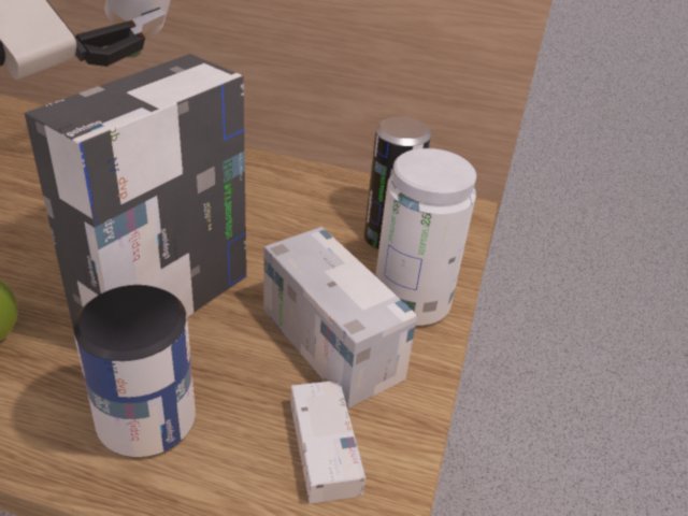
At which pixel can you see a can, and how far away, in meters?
(137, 369), 0.457 meters

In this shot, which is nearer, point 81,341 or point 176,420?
point 81,341

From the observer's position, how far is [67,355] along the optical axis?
1.938 feet

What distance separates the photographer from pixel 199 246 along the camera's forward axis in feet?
1.988

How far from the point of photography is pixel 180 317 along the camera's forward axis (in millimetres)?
479

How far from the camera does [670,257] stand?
6.921 feet

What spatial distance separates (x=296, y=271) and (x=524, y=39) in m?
0.605

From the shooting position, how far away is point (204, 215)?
594 millimetres

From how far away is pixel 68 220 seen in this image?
0.520 m

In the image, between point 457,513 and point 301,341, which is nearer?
point 301,341

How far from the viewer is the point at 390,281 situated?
624 millimetres

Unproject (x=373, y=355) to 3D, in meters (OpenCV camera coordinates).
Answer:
(0.023, 0.075, 0.545)

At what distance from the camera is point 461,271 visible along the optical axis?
71.8 centimetres

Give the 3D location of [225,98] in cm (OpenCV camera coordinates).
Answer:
(-9.3, -12.5, 55.2)

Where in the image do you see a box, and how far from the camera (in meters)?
(338, 314), 0.543 meters

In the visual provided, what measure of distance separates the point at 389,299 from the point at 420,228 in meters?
0.065

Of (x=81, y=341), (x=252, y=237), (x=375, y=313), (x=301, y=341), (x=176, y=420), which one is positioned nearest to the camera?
(x=81, y=341)

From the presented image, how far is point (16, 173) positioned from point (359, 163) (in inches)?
22.28

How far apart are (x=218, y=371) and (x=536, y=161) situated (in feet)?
6.963
